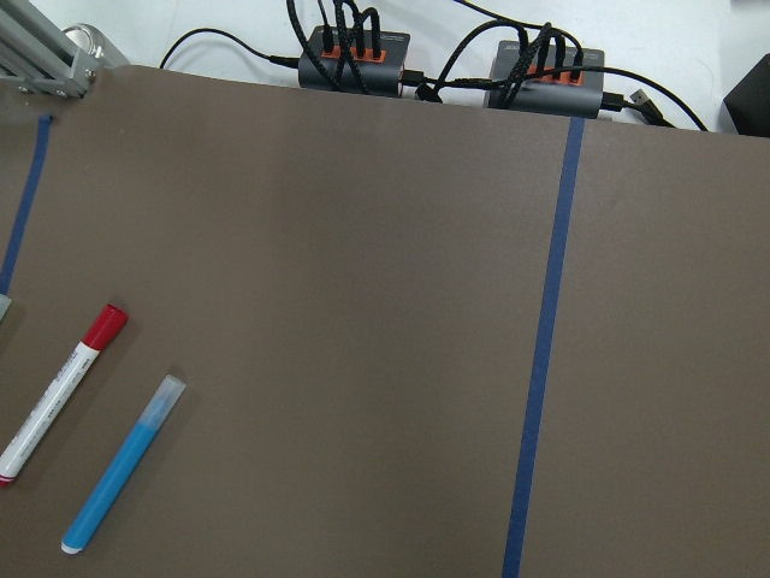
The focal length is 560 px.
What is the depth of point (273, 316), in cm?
39.4
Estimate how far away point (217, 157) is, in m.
0.420
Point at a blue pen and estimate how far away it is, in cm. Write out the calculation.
Location: (153, 416)
Edge pixels: (67, 553), (177, 379)
Size in the image = sqrt((177 - 67)^2 + (553 - 379)^2) = 206 px
Real size ≈ 13.4 cm
Depth = focal length * real size / size in the image = 560 * 13.4 / 206 = 36.4 cm
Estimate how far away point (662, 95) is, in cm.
48.9
